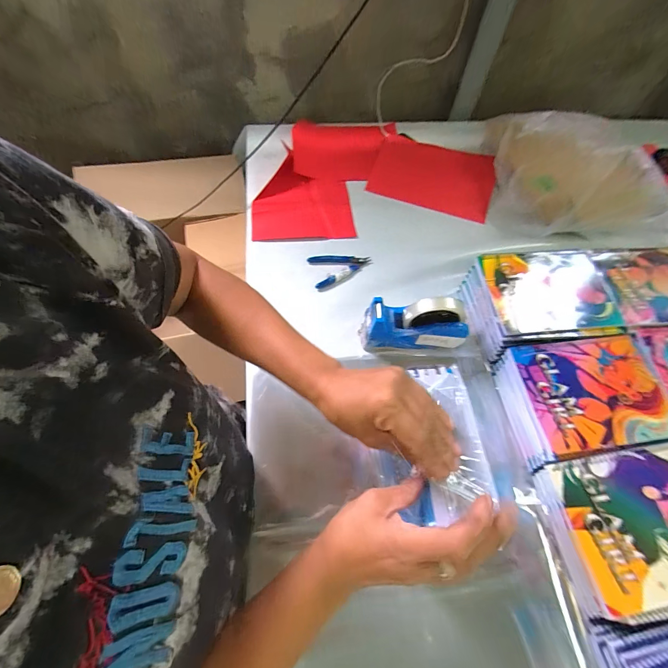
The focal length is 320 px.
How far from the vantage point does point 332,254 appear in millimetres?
623

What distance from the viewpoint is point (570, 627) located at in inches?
15.18

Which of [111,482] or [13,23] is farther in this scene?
[13,23]

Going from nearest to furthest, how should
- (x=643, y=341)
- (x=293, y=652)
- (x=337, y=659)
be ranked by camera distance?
(x=293, y=652) → (x=337, y=659) → (x=643, y=341)

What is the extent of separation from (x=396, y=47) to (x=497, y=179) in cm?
38.2

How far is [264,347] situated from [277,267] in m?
0.331

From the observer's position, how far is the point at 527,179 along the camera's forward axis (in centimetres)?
65.4

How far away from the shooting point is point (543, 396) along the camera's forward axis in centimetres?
43.0

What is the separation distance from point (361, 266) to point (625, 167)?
0.515 meters

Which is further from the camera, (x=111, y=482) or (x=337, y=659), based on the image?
(x=337, y=659)

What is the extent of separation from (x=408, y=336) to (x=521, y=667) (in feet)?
1.353

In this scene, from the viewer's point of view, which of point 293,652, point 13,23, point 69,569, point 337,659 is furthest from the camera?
point 13,23

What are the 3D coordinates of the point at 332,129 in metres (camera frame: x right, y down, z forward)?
(-0.004, -0.528, 0.822)

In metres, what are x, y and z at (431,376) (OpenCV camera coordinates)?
(0.095, 0.041, 0.310)

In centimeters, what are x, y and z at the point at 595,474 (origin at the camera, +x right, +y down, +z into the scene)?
(31.7, 17.0, 38.6)

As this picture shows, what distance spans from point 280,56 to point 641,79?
1.016 metres

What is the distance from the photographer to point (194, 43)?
0.779m

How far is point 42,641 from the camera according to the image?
14.1 centimetres

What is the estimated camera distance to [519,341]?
0.475 metres

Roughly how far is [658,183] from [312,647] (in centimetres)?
92.9

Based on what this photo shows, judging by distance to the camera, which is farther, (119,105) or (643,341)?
(119,105)

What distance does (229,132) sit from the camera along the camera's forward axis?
89.8 centimetres

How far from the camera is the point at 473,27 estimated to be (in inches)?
29.77
